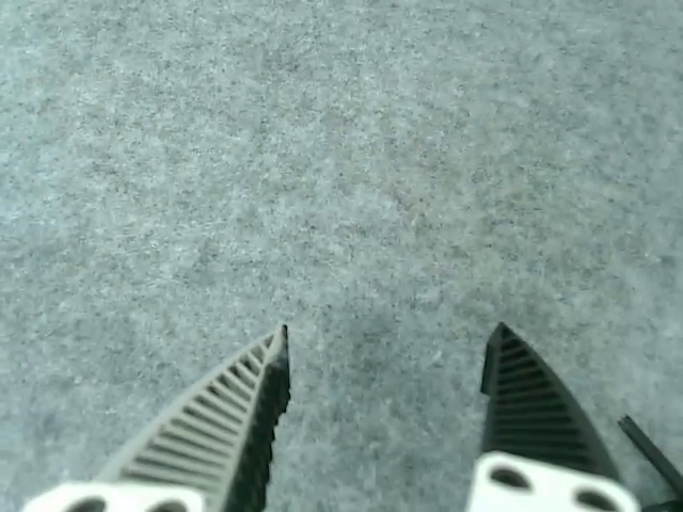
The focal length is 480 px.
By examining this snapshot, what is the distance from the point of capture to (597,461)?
0.08 meters

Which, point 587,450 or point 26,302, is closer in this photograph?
point 587,450

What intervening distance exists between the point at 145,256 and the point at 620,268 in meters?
0.18

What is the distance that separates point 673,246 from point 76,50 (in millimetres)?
260

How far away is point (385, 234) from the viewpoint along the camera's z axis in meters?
0.19

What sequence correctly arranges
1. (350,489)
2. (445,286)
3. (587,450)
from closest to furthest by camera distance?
(587,450) → (350,489) → (445,286)

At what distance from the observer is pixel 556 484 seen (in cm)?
7.2

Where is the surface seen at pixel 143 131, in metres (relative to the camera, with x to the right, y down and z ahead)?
(-0.080, -0.051, 0.198)

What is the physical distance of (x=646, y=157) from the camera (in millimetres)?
202

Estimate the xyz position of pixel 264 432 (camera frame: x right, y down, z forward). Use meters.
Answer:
(-0.015, 0.036, 0.098)

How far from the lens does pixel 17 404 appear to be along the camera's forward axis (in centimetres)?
16.8

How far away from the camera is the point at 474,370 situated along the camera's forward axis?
0.575ft

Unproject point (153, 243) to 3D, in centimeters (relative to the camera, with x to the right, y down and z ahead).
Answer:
(-7.1, -0.5, 18.5)

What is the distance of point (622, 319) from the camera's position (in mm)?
182

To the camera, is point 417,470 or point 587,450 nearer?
point 587,450

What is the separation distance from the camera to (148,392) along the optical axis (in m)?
0.17

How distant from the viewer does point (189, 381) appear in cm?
17.1

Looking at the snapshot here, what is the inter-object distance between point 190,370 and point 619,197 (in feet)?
0.59

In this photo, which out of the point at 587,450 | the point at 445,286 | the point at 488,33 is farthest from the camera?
the point at 488,33

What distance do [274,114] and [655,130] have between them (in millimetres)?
162

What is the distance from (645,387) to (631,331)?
0.81 inches

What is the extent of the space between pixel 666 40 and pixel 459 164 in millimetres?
120
